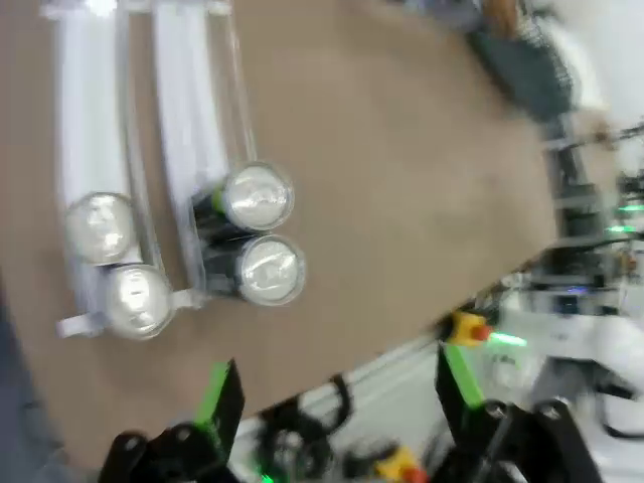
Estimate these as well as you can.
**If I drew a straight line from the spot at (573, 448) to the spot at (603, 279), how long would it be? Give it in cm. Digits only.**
298.6

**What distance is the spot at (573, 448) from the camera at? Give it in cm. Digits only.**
7.1

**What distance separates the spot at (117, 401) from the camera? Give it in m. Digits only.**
0.323

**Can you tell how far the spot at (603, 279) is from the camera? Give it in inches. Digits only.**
88.3

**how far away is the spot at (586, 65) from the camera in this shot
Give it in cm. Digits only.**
236.6

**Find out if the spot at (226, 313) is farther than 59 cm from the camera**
no

